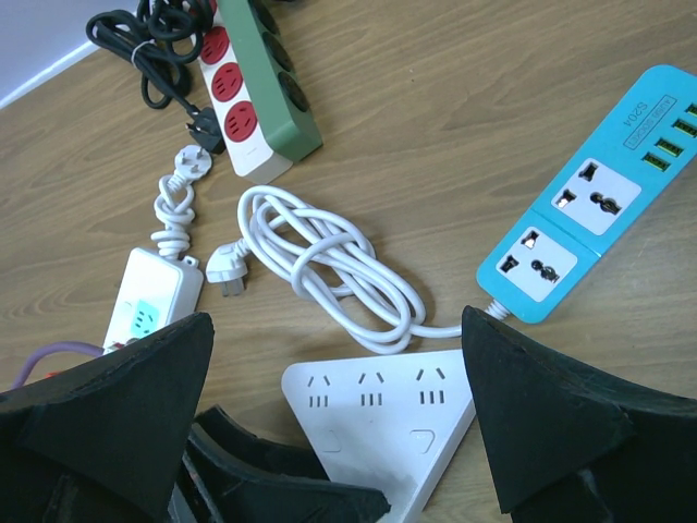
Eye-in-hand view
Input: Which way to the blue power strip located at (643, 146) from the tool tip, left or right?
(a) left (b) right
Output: (b) right
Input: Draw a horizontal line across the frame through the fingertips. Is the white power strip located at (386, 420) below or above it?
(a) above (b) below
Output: (b) below
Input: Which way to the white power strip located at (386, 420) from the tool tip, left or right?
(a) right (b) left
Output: (a) right
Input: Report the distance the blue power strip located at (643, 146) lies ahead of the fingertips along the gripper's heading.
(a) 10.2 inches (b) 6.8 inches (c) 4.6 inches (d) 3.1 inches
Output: (c) 4.6 inches
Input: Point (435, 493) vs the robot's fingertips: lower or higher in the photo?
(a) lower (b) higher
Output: (a) lower
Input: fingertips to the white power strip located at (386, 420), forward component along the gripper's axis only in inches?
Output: 0.8 inches
